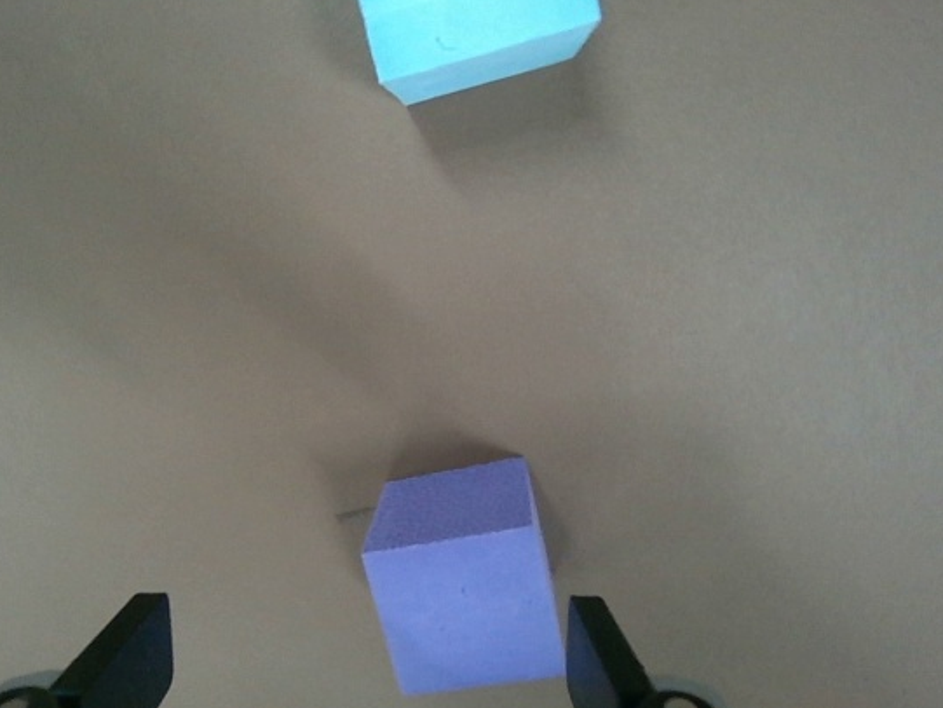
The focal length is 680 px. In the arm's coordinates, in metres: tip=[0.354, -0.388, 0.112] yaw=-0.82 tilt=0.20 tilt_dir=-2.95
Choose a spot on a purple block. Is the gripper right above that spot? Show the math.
Purple block: pixel (461, 576)
Going straight down, the gripper lands at: (418, 452)
Offset right in the image ≈ 0.020 m
Offset up in the image ≈ -0.018 m
Image right, in the arm's axes = (cos(yaw), sin(yaw)) = (cos(-0.82), sin(-0.82)) = (0.682, -0.731)
Image up, in the arm's axes = (-sin(yaw), cos(yaw)) = (0.731, 0.682)
Move = offset right × image right + offset up × image up = 0.020 × (0.682, -0.731) + (-0.018) × (0.731, 0.682) = (0.000, -0.027) m
Target = tip + move = (0.354, -0.388) + (0.000, -0.027) = (0.354, -0.415) m
Length of the move = √(0.000² + (-0.027)²) = 0.027 m
Lined up (within 0.02 m)? 0.027 ≥ 0.02, so no
